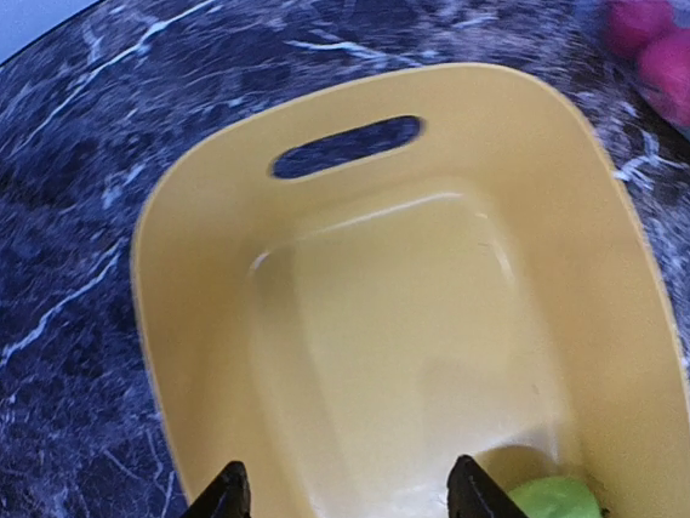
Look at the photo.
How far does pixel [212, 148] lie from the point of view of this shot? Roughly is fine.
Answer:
Maybe 17 cm.
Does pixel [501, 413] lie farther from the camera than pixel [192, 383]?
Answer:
Yes
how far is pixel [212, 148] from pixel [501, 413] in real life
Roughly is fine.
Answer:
Roughly 23 cm.
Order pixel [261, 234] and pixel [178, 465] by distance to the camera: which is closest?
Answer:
The closer one is pixel [178, 465].
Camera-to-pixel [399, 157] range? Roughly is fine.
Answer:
Somewhere near 23 cm.
